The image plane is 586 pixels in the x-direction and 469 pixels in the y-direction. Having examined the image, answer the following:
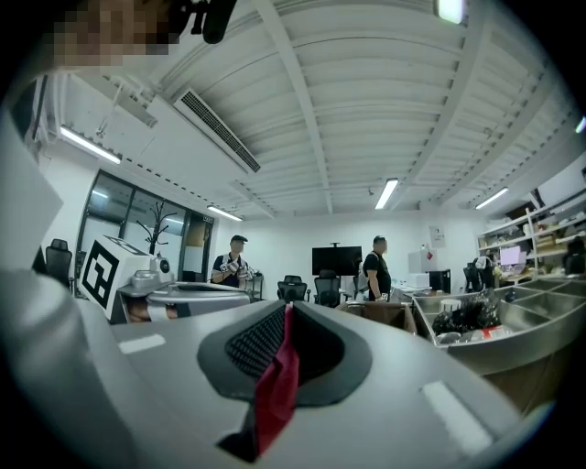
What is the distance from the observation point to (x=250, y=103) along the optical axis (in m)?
1.36

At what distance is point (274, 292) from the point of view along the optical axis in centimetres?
345.1

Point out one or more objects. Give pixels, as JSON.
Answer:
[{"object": "cloth", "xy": [275, 389]}]
